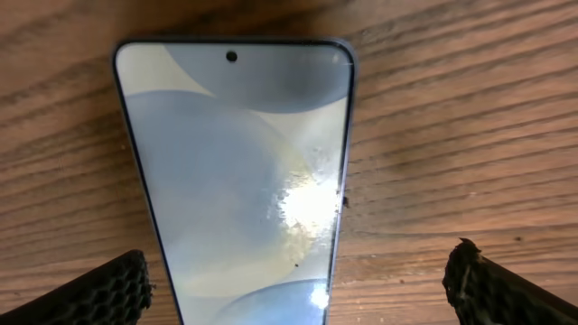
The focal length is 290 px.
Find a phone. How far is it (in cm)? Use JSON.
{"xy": [237, 104], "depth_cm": 9.2}
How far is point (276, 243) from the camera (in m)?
0.117
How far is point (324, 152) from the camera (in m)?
0.100
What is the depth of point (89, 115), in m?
0.103
